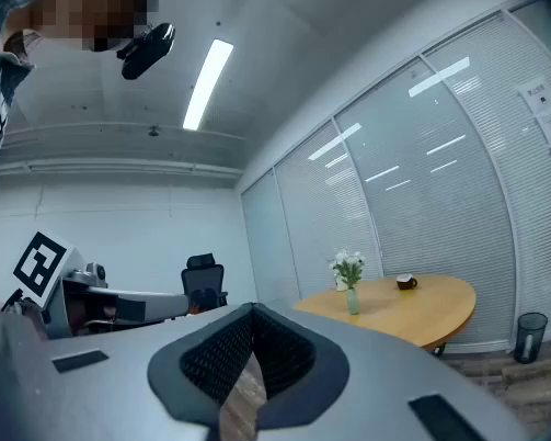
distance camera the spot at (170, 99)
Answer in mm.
1896
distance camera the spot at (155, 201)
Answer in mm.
2345
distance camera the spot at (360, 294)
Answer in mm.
936
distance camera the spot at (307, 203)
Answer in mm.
1937
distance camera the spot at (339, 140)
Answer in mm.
1575
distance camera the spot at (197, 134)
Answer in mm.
2580
